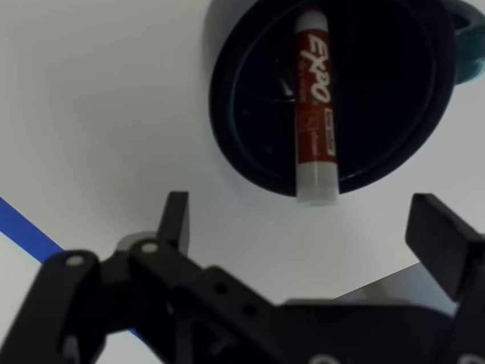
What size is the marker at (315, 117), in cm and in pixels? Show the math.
Actual size: about 9.2 cm
Edges: (314, 7), (317, 205)
Size in the image = sqrt((317 - 314)^2 + (205 - 7)^2) = 198 px
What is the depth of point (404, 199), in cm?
32.3
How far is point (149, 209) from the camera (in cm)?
30.6
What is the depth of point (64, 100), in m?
0.25
